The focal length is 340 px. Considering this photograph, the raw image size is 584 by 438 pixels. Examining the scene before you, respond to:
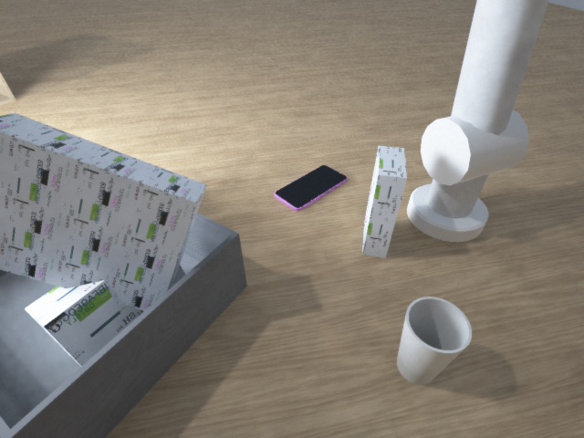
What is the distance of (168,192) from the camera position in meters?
0.374

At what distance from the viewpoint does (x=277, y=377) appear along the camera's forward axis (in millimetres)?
441

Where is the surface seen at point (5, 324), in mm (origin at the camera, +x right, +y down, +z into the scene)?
(-419, 154, 497)

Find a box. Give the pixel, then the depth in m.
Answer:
[384,200], 0.509 m

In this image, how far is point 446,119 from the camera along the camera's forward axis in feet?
1.710

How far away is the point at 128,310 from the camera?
0.450 meters

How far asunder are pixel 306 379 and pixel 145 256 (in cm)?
25.5

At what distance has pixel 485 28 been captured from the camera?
1.453 ft

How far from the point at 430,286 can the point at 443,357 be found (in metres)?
0.198

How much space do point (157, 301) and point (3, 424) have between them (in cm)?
15.9

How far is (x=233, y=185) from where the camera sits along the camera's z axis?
0.751m

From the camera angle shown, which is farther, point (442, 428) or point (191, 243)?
point (191, 243)

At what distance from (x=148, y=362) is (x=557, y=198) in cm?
81.9

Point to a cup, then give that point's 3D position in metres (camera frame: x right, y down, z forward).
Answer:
[434,331], at (0.181, 0.143, 0.431)

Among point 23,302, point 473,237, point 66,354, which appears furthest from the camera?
point 473,237

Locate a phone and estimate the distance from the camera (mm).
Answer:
(310, 187), 731 mm

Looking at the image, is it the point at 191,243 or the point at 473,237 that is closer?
the point at 191,243

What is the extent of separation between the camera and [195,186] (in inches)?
16.35

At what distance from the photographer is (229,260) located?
1.555 feet

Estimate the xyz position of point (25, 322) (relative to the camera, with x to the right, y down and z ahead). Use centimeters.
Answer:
(-39.3, 15.2, 49.9)
